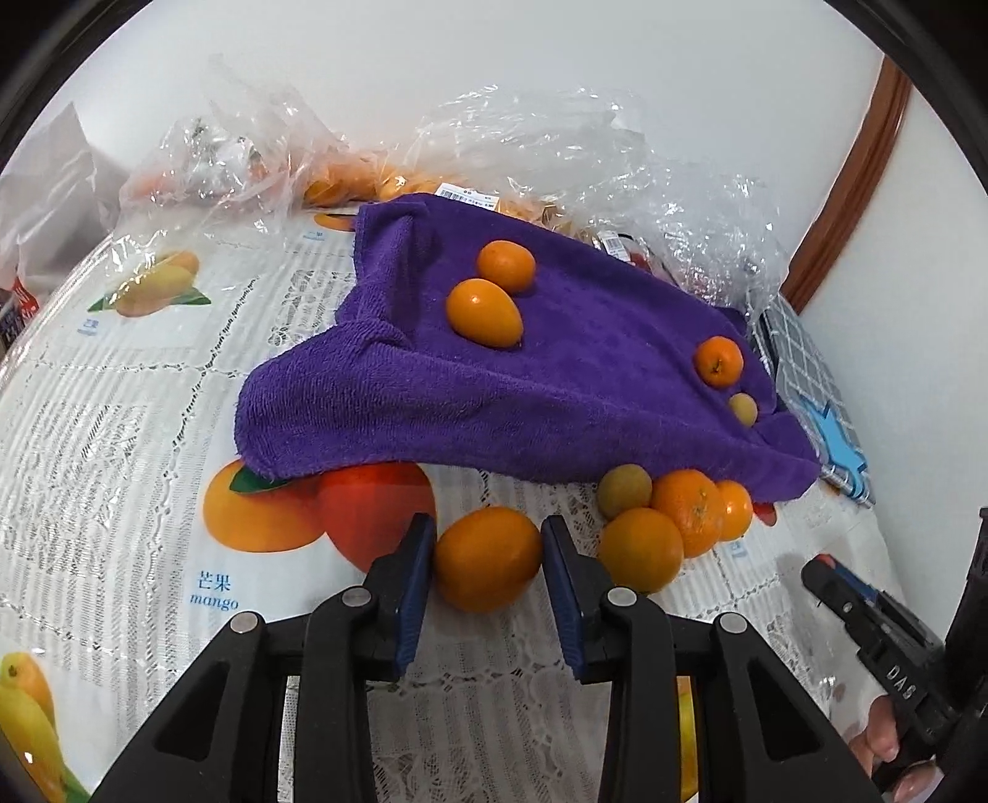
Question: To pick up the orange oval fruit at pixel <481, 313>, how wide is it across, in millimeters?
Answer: 43 mm

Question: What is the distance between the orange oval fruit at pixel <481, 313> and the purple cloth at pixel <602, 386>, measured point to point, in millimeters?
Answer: 84 mm

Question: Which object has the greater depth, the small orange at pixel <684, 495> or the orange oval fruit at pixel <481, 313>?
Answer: the orange oval fruit

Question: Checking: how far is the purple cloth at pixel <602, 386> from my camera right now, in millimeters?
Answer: 216 mm

